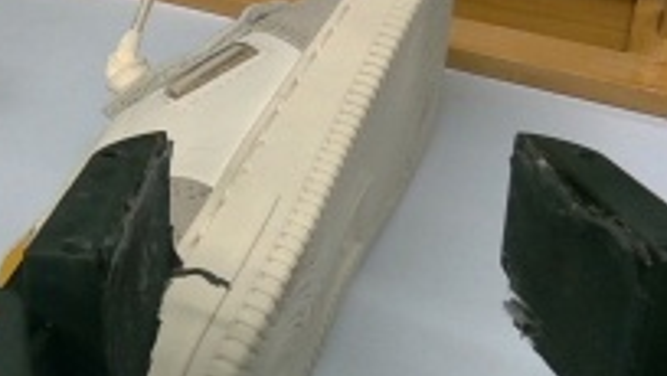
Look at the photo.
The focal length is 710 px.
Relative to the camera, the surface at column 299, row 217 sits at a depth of 0.143 metres.
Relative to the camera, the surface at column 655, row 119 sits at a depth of 0.250 metres.
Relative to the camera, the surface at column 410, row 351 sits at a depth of 0.188 metres.
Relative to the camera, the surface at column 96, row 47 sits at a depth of 0.279 metres.
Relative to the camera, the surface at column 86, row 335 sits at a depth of 0.070 metres.
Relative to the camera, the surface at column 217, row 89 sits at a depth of 0.161 metres.
